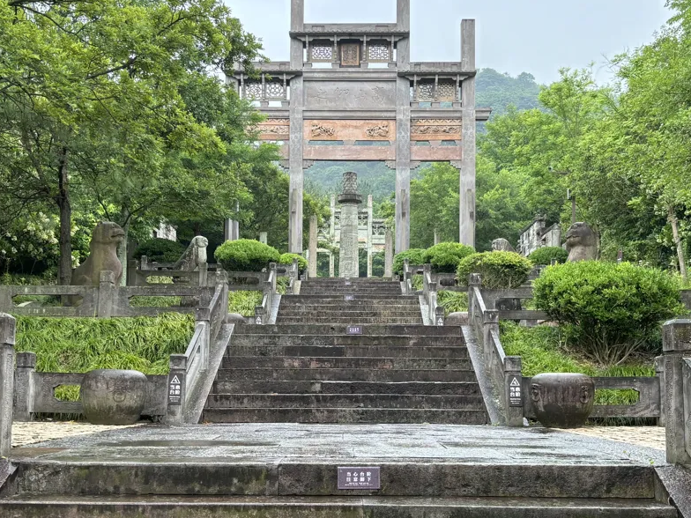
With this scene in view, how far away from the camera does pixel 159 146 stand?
14.6 meters

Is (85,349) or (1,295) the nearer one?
(85,349)

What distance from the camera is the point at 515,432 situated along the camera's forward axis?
7202 millimetres

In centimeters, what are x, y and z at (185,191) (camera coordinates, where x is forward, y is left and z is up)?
(1993, 445, 185)

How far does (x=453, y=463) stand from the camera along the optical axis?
424cm

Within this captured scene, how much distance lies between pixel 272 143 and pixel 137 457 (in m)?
23.4

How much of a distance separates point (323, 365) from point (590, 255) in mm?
9467

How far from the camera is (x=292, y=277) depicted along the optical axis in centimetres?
1932

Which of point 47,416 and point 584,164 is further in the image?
point 584,164

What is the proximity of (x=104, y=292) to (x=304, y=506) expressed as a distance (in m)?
10.2

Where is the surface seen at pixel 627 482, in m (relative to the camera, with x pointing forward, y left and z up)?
(4.09, -1.67, -1.32)

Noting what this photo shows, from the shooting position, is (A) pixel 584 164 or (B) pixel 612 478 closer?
(B) pixel 612 478

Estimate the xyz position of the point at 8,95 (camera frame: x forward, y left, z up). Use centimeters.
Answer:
(1390, 646, 311)

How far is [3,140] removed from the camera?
17.9m

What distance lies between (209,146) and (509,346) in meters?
7.42

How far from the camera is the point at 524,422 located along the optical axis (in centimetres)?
792

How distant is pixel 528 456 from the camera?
4.86 m

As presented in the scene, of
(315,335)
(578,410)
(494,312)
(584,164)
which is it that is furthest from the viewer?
(584,164)

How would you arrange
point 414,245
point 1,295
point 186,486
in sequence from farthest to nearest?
point 414,245, point 1,295, point 186,486

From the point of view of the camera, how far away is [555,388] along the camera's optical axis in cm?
771

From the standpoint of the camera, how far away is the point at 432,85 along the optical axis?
27456 millimetres

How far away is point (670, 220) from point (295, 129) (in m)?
13.3

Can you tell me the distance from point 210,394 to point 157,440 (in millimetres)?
3338
